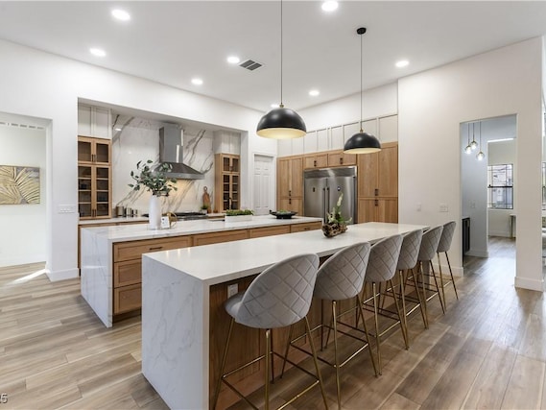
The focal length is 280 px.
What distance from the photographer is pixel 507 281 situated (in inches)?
165

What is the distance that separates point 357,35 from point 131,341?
4207 millimetres

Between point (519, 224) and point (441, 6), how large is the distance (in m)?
2.91

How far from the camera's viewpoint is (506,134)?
686 cm

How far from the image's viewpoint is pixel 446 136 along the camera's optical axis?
14.8 feet

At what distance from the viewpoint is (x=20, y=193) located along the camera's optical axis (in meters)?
4.80

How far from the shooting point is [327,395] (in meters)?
1.77

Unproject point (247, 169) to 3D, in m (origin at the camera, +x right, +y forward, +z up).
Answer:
(-0.62, 6.57, 0.83)

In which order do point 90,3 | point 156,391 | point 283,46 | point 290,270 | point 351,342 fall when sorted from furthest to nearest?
1. point 283,46
2. point 90,3
3. point 351,342
4. point 156,391
5. point 290,270

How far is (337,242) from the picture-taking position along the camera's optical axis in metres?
2.46

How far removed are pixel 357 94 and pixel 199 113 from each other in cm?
318

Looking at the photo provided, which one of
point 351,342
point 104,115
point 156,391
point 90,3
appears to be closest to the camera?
point 156,391

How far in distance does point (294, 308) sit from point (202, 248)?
992 mm

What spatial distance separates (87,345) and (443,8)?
15.6 feet

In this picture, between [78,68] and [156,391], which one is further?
[78,68]

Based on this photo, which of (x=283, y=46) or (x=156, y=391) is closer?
(x=156, y=391)

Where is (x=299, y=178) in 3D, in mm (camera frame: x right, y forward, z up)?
(609, 6642, 627)

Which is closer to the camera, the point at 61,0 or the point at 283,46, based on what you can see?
the point at 61,0

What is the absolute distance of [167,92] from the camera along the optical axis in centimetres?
514

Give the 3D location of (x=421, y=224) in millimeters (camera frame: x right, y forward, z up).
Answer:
(2426, 4775, -314)

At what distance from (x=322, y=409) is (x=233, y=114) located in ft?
18.7

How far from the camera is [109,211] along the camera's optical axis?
4699mm

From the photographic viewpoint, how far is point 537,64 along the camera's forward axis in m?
3.78
